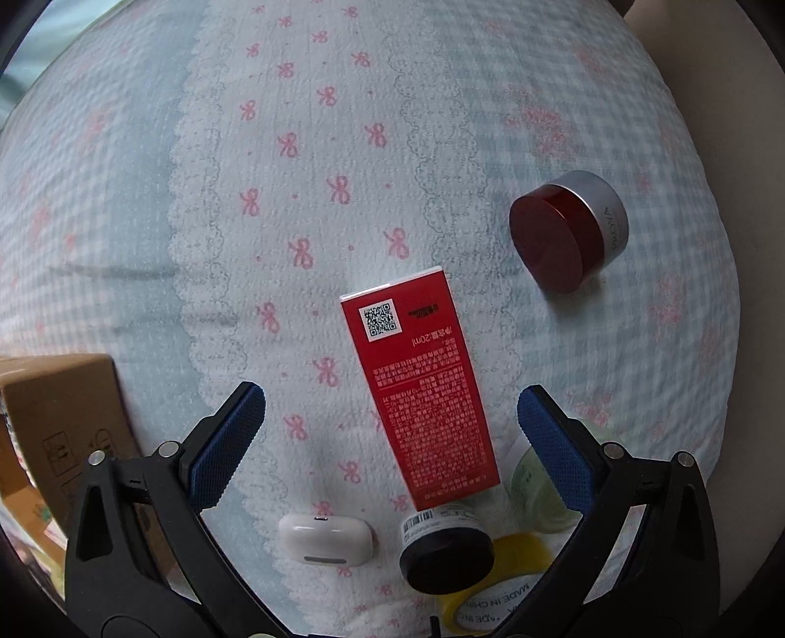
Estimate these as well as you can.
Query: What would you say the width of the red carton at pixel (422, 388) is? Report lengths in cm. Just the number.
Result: 3.9
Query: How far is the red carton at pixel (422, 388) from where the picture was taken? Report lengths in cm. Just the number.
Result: 11.1
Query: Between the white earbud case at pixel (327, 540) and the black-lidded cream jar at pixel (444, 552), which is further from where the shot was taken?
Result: white earbud case
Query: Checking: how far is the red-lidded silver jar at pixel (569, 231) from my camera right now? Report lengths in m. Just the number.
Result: 0.109
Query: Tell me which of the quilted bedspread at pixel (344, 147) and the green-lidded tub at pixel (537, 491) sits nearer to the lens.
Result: green-lidded tub
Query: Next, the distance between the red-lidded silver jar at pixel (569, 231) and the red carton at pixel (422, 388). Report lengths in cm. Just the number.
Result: 8.8
